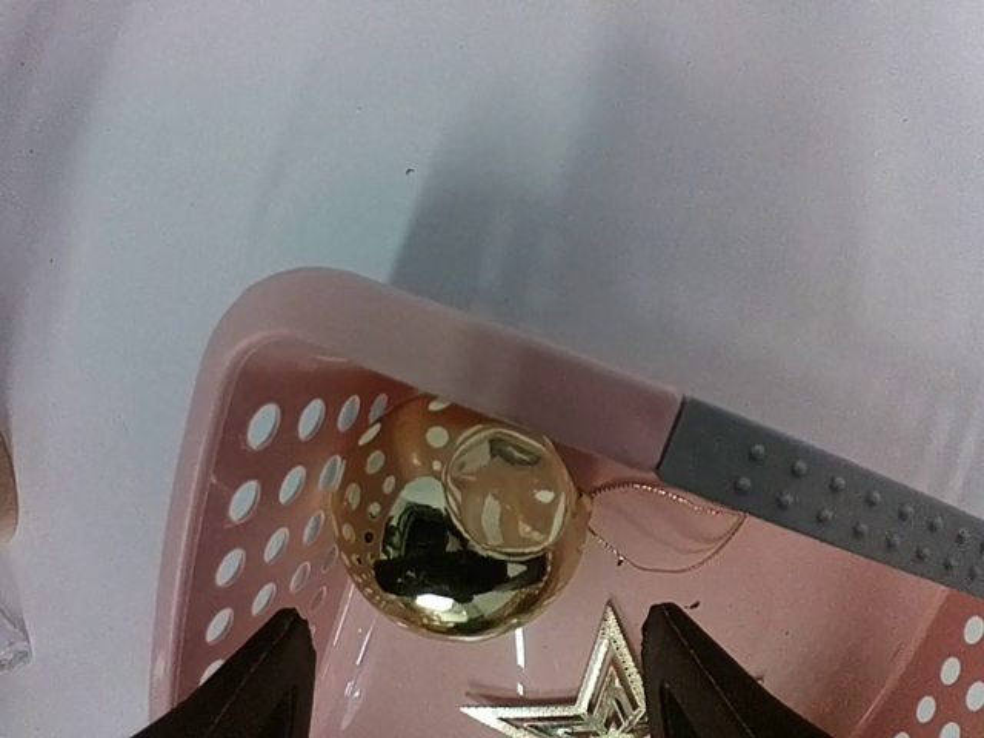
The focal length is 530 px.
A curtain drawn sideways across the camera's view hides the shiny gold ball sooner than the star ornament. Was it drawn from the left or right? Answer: Left.
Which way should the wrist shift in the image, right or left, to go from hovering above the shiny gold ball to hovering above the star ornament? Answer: Right.
